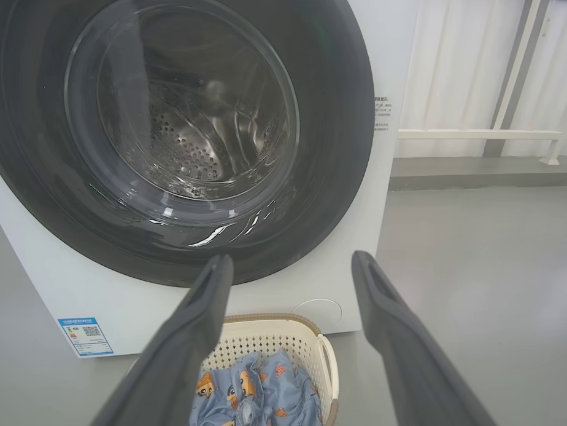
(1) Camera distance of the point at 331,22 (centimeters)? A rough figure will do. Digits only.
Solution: 32
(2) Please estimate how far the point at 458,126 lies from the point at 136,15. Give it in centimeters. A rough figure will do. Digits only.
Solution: 138
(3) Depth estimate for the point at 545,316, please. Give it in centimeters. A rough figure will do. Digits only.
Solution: 67
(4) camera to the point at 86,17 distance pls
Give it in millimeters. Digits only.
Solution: 326
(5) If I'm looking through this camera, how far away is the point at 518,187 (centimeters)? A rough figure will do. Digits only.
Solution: 126
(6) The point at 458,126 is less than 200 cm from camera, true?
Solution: yep
